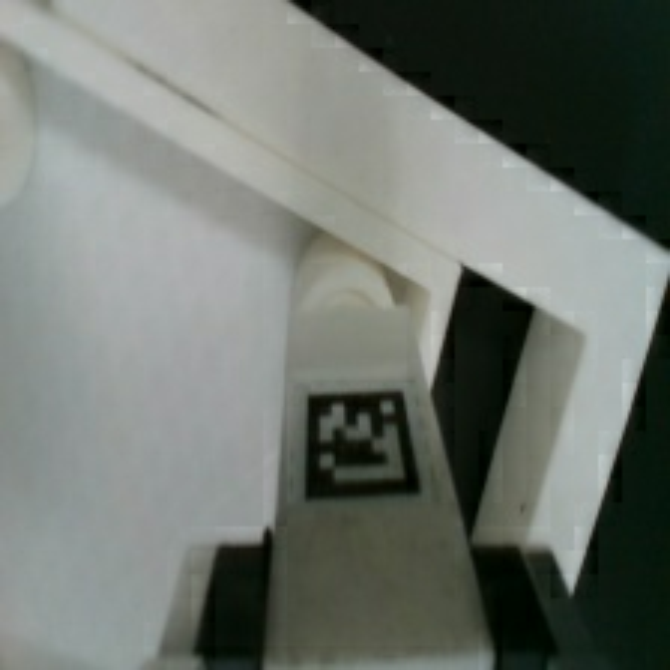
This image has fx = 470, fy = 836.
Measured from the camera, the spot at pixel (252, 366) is 6.4 inches away.
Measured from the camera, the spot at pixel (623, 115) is 6.0 inches away.
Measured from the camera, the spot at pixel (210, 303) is 6.2 inches away.
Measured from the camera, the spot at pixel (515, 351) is 6.5 inches away.
